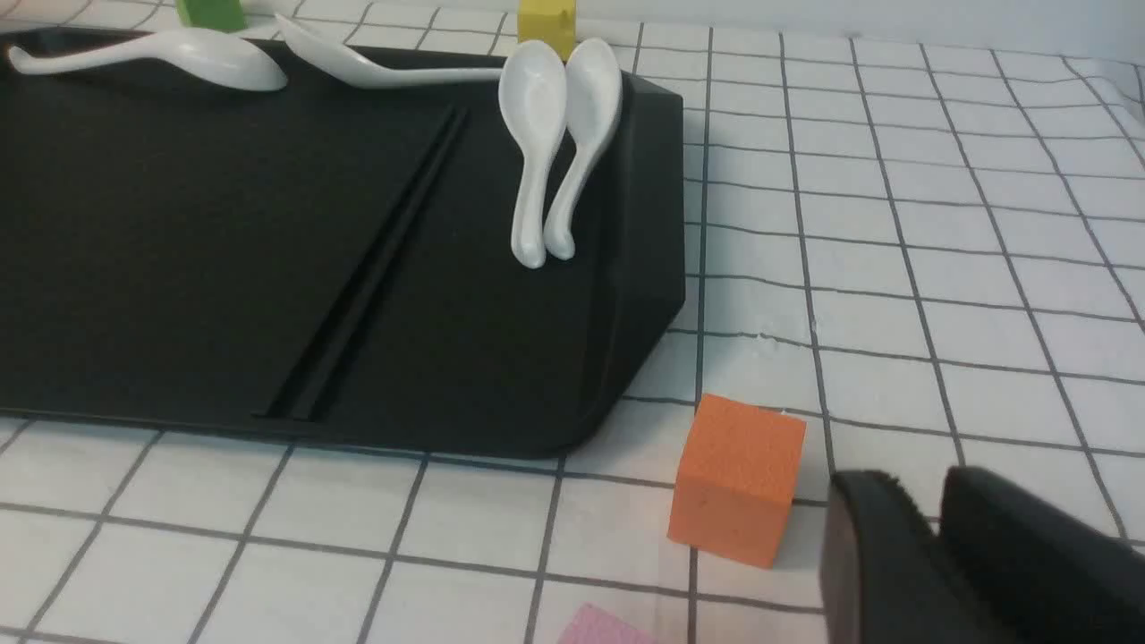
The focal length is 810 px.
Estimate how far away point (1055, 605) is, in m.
0.082
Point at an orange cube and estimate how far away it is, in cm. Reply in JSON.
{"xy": [735, 487], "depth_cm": 23.2}
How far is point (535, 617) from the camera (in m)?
0.241
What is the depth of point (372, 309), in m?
0.334
